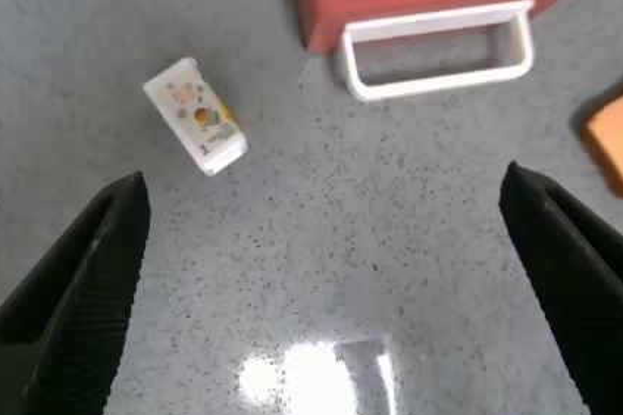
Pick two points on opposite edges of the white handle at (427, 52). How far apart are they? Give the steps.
Physical size ~ 15.1 cm
Edges: (344, 64), (530, 39)
Size in pixels = sqrt((530 - 344)**2 + (64 - 39)**2) = 188 px
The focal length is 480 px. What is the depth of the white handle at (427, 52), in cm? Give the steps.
Distance from the camera = focal length * physical size / size in pixels = 480 * 15.1 / 188 = 38.6 cm
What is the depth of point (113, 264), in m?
0.096
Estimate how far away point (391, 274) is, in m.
0.397
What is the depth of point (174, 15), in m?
0.392
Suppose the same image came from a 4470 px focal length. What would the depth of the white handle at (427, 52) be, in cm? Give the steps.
Distance from the camera = focal length * physical size / size in pixels = 4470 * 15.1 / 188 = 359.0 cm
